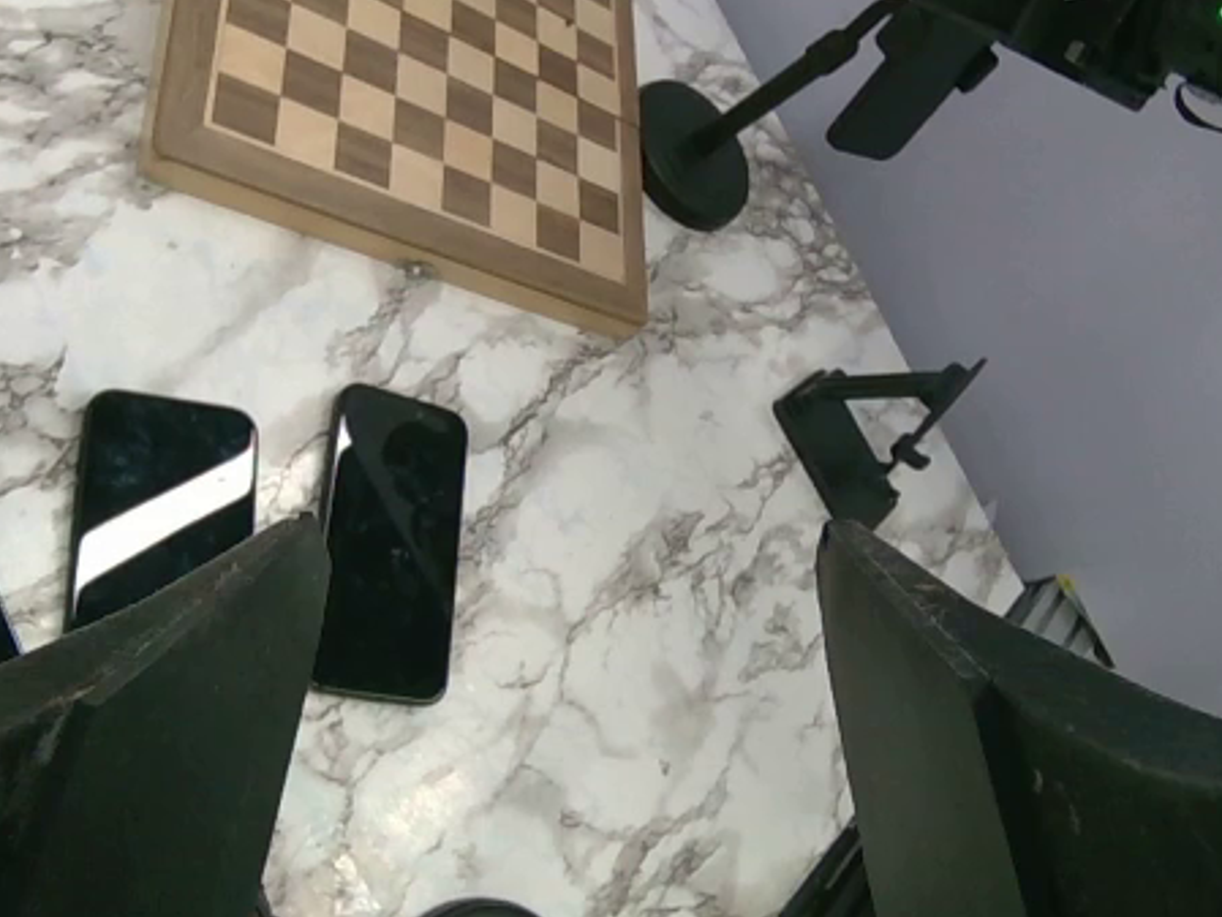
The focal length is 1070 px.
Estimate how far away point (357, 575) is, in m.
0.483
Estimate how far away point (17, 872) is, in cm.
7.4
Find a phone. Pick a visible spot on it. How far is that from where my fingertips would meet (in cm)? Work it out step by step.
Where the fingertips would meet: pixel (568, 547), depth: about 14.9 cm
Phone: pixel (398, 453), depth: about 51.7 cm
Forward = object depth - fingertip depth = 51.7 - 14.9 = 36.8 cm
Right of the fingertips: about -9.8 cm
Down from the fingertips: about 0.1 cm
Straight-line distance = sqrt(forward^2 + right^2 + down^2) = sqrt(36.8^2 + (-9.8)^2 + 0.1^2) = 38.1 cm
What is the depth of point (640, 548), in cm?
61.0
